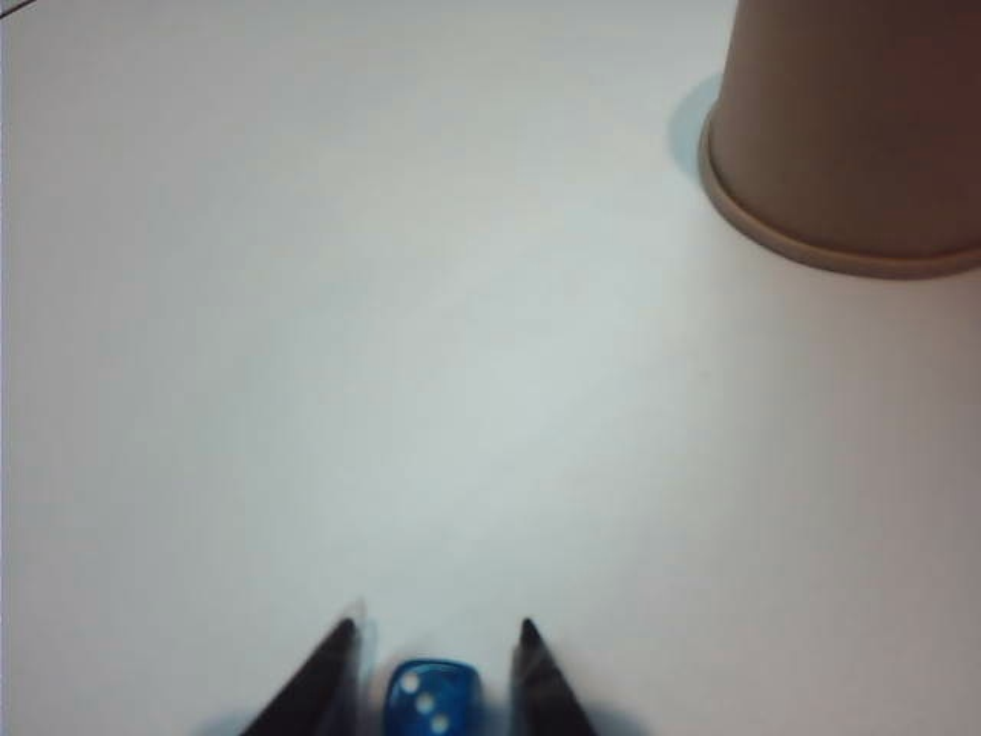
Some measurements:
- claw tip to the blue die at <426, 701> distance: 0.009 meters.
